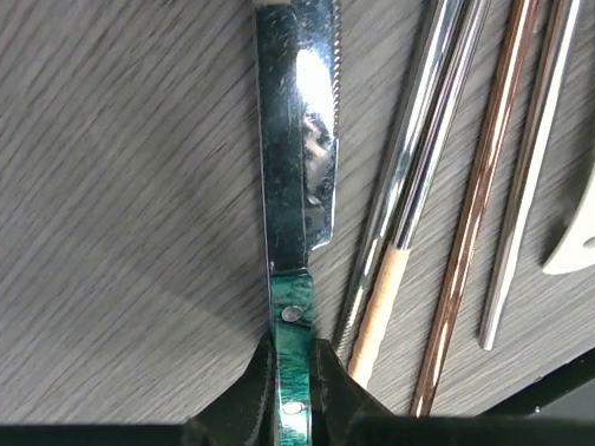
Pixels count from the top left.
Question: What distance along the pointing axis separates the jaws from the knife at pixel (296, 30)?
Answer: 14 millimeters

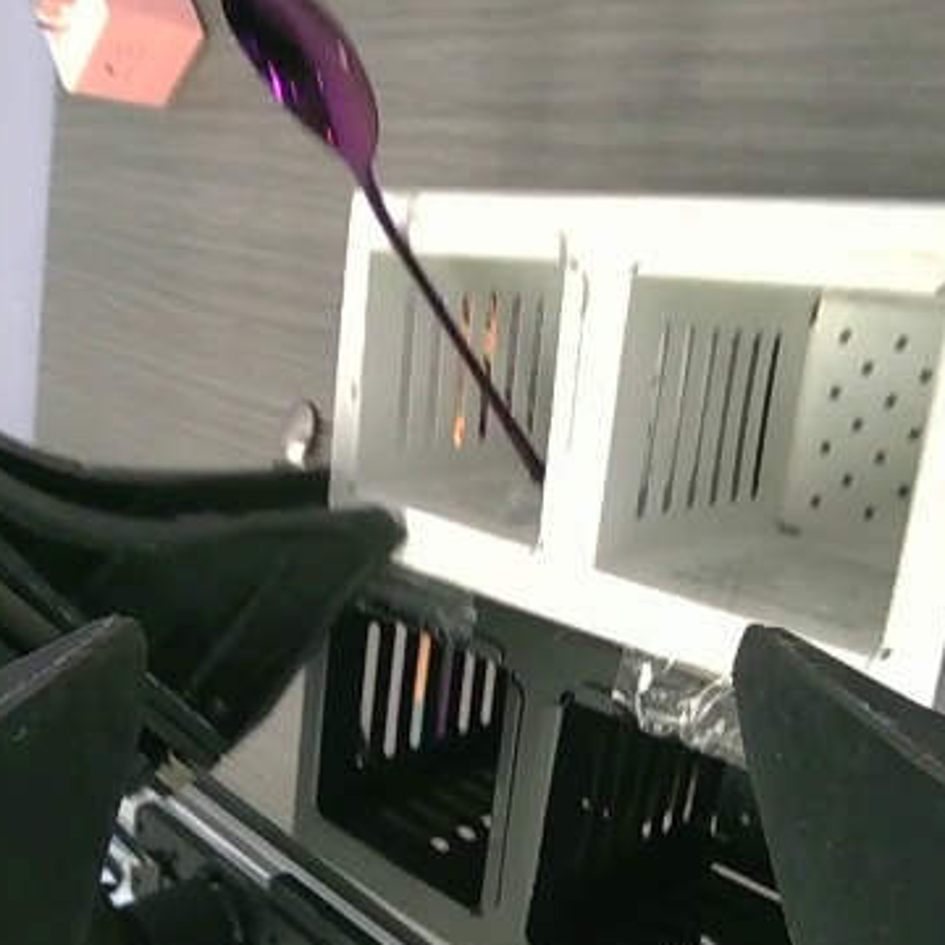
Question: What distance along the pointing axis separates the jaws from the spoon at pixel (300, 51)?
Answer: 148 millimeters

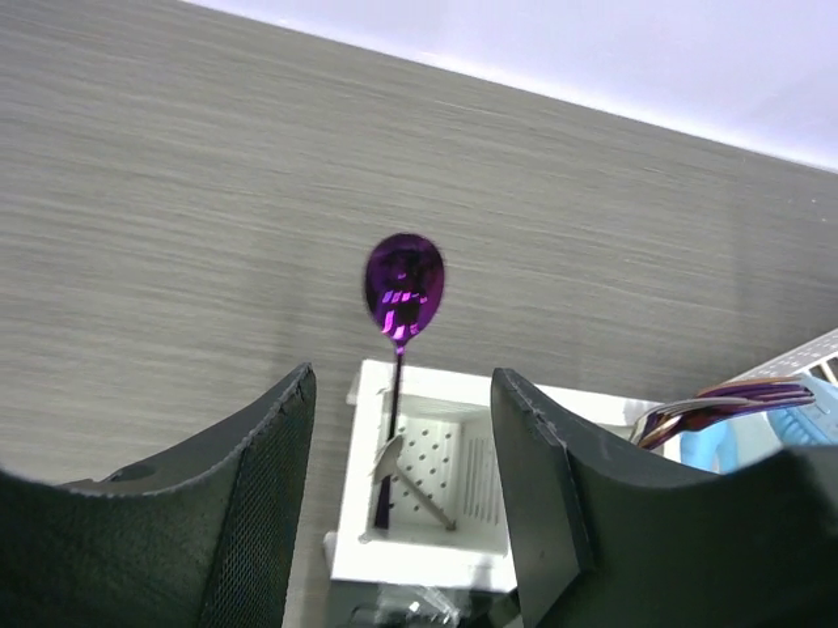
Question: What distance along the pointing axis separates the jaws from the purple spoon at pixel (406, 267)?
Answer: 88 millimeters

